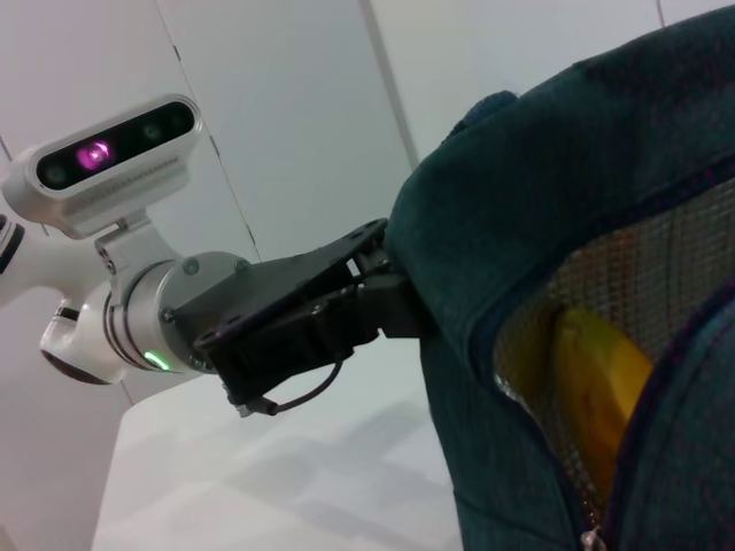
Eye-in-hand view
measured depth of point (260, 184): 135.3 cm
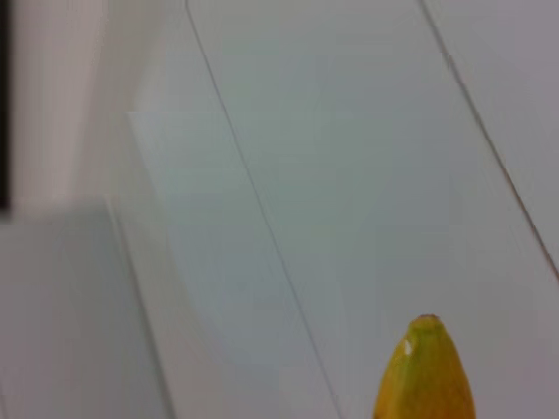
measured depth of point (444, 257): 50.9 cm
